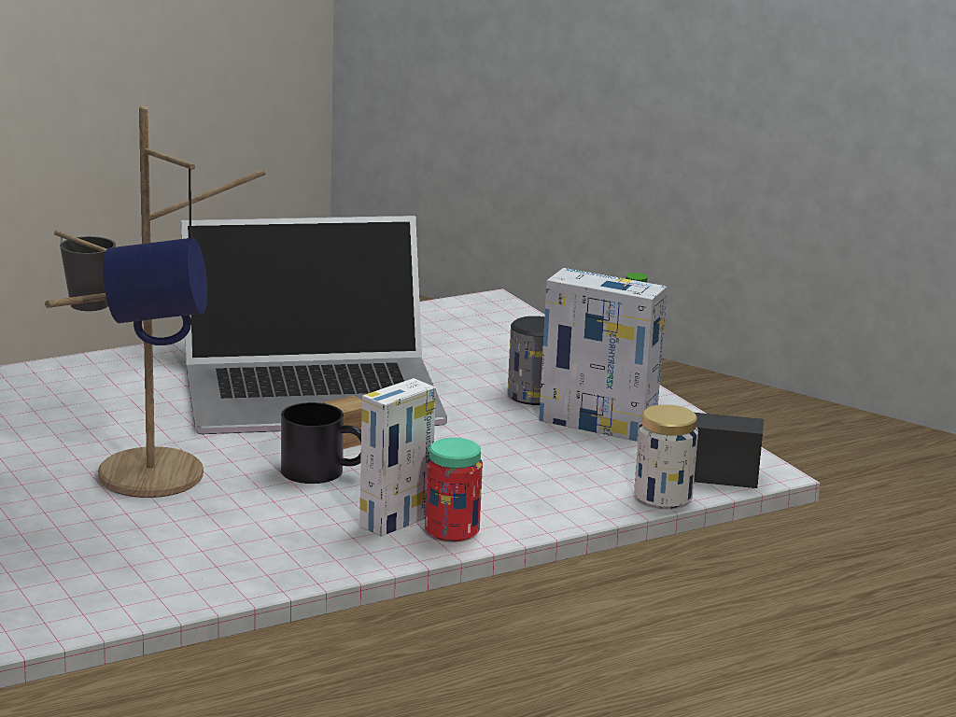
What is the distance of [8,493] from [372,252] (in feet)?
2.322

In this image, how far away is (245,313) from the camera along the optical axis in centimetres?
298.6

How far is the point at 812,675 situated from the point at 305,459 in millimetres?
1779

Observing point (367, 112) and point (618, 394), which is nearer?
point (618, 394)

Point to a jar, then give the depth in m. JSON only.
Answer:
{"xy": [666, 456], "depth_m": 2.570}

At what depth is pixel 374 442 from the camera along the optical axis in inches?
96.96

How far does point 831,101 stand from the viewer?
517.8 cm

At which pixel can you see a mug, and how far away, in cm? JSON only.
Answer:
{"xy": [314, 442], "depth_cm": 261.0}

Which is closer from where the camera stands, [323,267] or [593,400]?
[593,400]

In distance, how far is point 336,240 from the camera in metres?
3.020

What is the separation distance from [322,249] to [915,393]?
104.41 inches

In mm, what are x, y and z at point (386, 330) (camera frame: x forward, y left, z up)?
(3021, 134, 40)

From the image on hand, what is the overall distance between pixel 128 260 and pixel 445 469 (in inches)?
17.65

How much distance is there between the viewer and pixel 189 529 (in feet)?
8.185

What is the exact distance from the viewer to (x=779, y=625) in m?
4.268

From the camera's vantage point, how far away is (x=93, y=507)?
2.542 m

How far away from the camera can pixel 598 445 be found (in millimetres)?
2780

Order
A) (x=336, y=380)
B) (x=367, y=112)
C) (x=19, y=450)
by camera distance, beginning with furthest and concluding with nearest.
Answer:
(x=367, y=112) > (x=336, y=380) > (x=19, y=450)

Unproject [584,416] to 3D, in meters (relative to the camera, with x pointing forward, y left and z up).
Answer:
(2.819, -0.147, -0.080)
